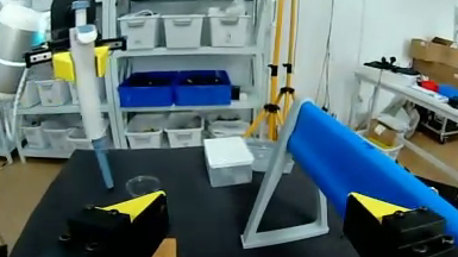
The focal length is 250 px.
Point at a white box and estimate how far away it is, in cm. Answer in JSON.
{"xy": [227, 157], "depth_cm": 57.0}
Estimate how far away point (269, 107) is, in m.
1.805
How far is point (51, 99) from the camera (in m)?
1.542
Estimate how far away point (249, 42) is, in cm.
218.0
